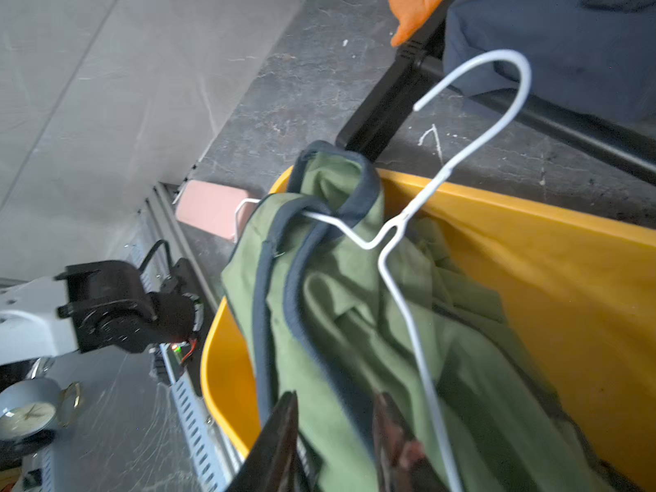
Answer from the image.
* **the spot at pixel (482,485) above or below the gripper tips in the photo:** below
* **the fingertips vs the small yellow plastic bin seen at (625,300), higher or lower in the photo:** lower
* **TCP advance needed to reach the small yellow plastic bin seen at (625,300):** 3.3 in
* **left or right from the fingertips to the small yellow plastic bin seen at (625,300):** right
